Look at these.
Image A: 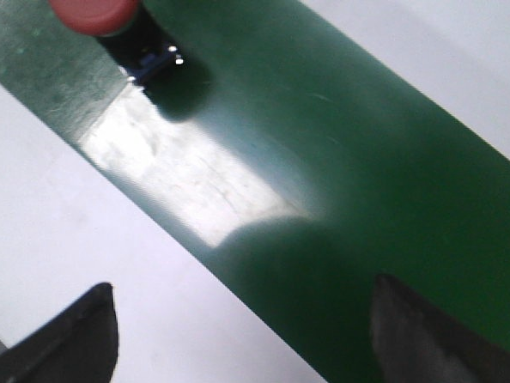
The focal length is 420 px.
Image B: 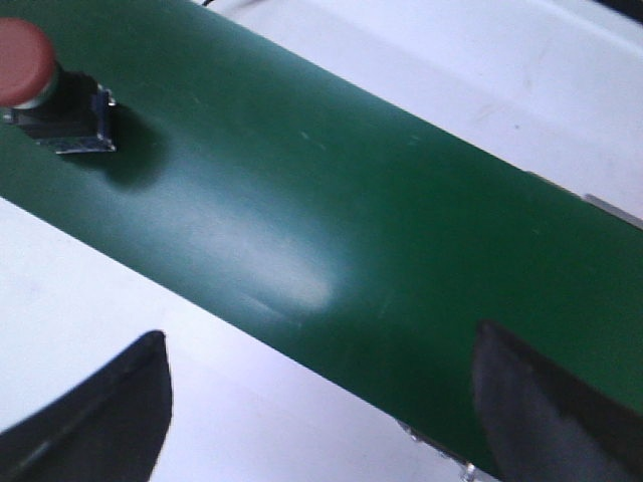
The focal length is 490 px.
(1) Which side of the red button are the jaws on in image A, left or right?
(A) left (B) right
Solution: B
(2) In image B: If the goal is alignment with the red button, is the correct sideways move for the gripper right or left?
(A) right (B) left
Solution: B
